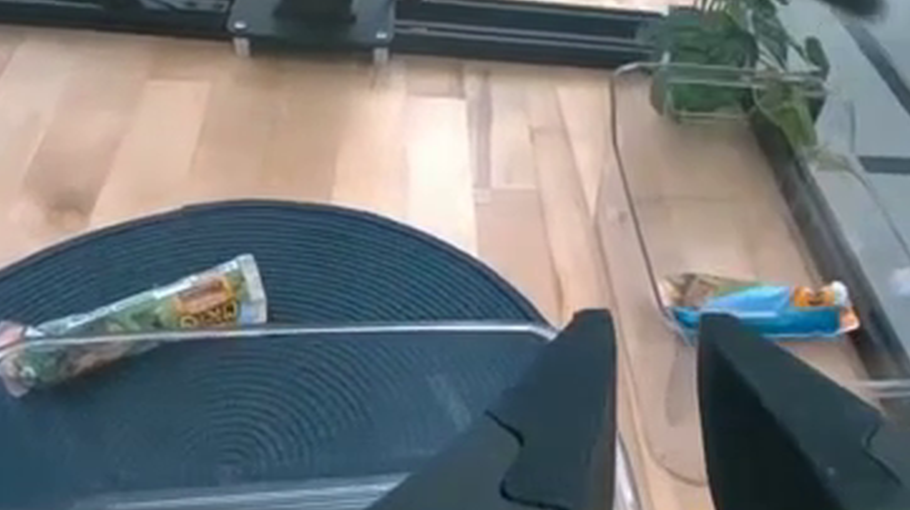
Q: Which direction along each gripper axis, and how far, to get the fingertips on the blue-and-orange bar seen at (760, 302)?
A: 10.3 centimeters to the right, 16.3 centimeters down, 36.6 centimeters forward
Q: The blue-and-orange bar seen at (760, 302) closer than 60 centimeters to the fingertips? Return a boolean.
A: True
